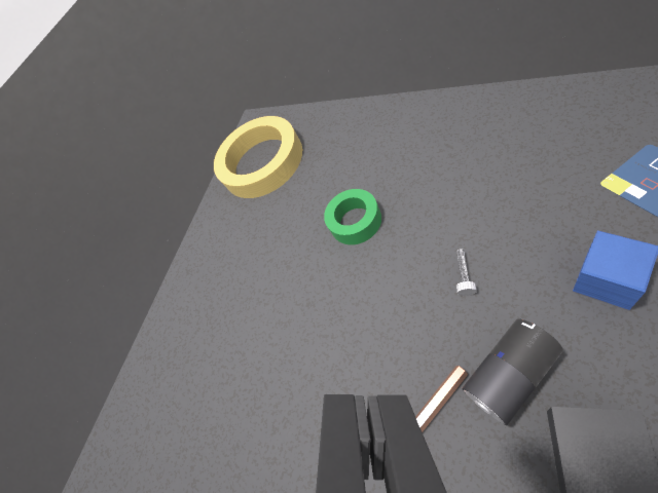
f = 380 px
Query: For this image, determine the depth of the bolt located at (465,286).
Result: Around 29.1 centimetres.
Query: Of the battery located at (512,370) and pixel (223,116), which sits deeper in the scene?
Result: Pixel (223,116).
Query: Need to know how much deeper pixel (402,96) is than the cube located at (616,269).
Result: Around 19.7 centimetres.
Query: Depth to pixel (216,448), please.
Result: Around 31.1 centimetres.
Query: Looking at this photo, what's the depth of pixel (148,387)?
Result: Around 36.3 centimetres.
